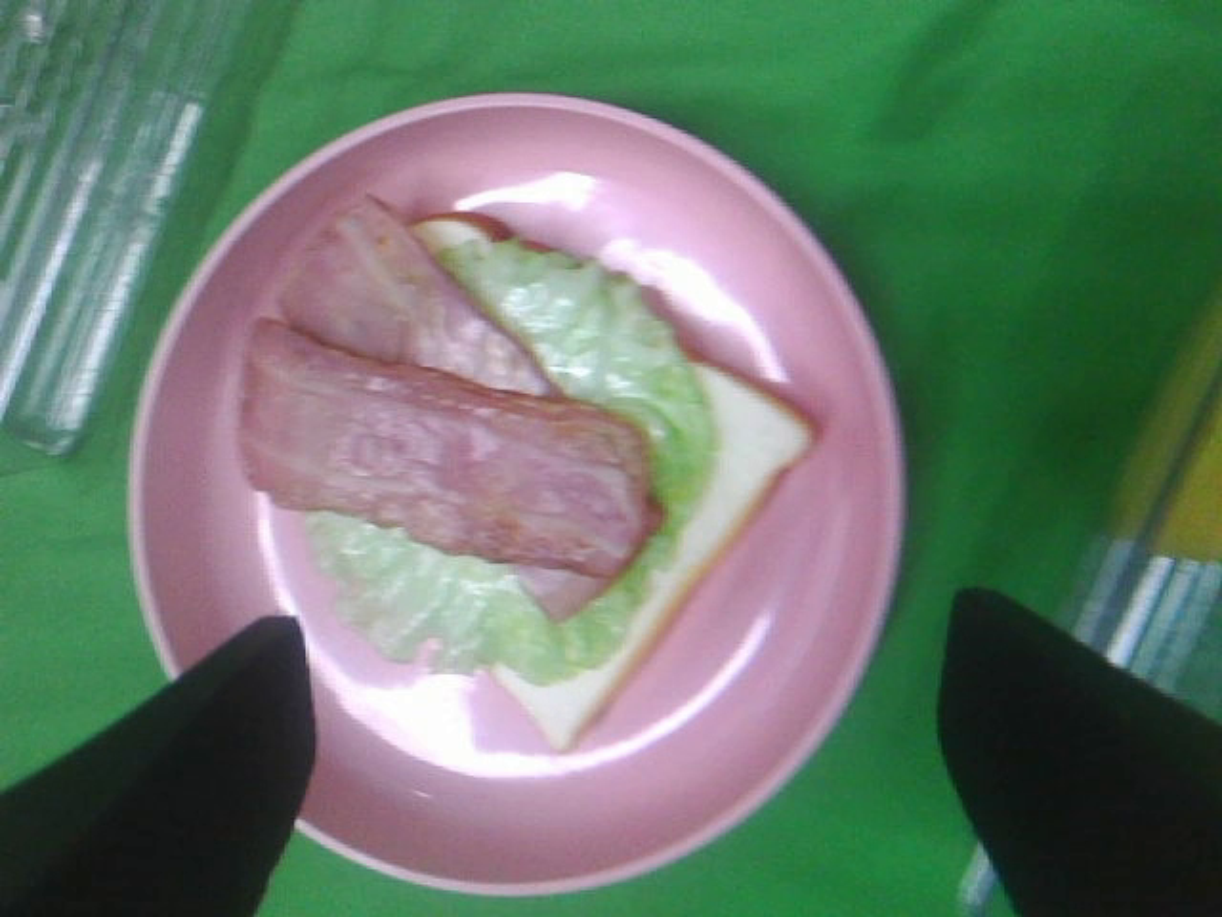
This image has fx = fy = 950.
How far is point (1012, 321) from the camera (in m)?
0.25
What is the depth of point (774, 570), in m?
0.26
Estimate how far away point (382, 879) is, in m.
0.29
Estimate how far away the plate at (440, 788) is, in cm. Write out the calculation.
Physical span ~ 20.4 cm
Edges: (267, 192), (776, 790)
Apparent span = sqrt((776 - 267)**2 + (790 - 192)**2) = 785 px
Distance = focal length * physical span / apparent span = 950 * 20.4 / 785 = 24.7 cm
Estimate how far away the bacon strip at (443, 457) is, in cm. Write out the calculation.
Physical span ~ 12.0 cm
Edges: (243, 404), (658, 515)
Apparent span = sqrt((658 - 243)**2 + (515 - 404)**2) = 430 px
Distance = focal length * physical span / apparent span = 950 * 12.0 / 430 = 26.5 cm
